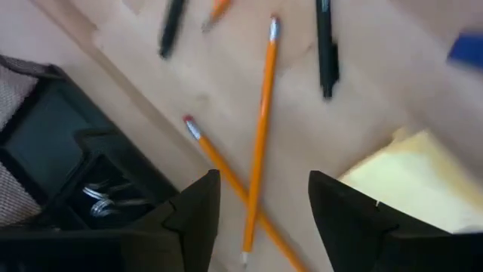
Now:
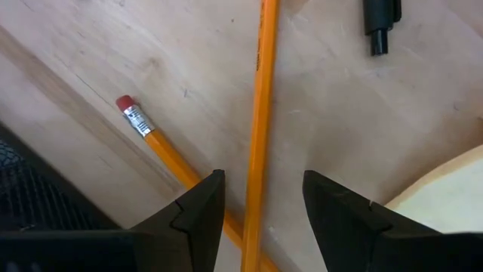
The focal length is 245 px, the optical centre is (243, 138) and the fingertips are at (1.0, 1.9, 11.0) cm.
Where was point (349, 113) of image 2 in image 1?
[312, 129]
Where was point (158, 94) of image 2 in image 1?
[205, 115]
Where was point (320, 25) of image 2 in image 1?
[297, 79]
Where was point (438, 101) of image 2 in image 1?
[362, 125]
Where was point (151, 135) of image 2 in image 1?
[200, 138]
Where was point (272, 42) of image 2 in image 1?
[270, 89]
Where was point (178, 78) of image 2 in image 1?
[217, 107]
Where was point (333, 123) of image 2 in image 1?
[303, 134]
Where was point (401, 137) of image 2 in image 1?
[341, 143]
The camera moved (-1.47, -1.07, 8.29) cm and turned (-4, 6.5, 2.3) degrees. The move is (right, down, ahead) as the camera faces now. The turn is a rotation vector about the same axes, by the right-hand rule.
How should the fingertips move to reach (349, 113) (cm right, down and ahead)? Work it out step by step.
In image 1: (312, 129)
Lens distortion: small
With the camera's turn undone = (312, 129) rotated by (4, -6.5, -2.3) degrees = (282, 110)
Disparity in x = 282 - 349 = -67 px
Pixels from centre = 282 - 243 = 39 px
Depth = (focal length * move right - pixels from centre * move ahead) / disparity = (245 * (-1.47) - 39 * 8.29) / (-67) = (-360.15 - 323.31) / (-67) = -683.46 / (-67) = 10.2 cm
Right of the camera = (x - centre x) * depth / focal length = (349 - 243) * 10.2 / 245 = 4.4 cm
Down from the camera = (y - centre y) * depth / focal length = (113 - 138) * 10.2 / 245 = -1.0 cm
From the fingertips = (right, down, depth) - fingertips = (4.4, -1.0, 10.2) - (1.0, 1.9, 11.0) = (3.4, -2.9, -0.8) cm
Is that point where the fingertips would close? no
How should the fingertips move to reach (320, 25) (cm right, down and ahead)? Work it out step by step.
In image 1: (297, 79)
Lens distortion: small
With the camera's turn undone = (297, 79) rotated by (4, -6.5, -2.3) degrees = (266, 60)
Disparity in x = 266 - 320 = -54 px
Pixels from centre = 266 - 243 = 23 px
Depth = (focal length * move right - pixels from centre * move ahead) / disparity = (245 * (-1.47) - 23 * 8.29) / (-54) = (-360.15 - 190.67) / (-54) = -550.82 / (-54) = 10.2 cm
Right of the camera = (x - centre x) * depth / focal length = (320 - 243) * 10.2 / 245 = 3.2 cm
Down from the camera = (y - centre y) * depth / focal length = (25 - 138) * 10.2 / 245 = -4.7 cm
From the fingertips = (right, down, depth) - fingertips = (3.2, -4.7, 10.2) - (1.0, 1.9, 11.0) = (2.2, -6.6, -0.8) cm
Is that point where the fingertips would close? no
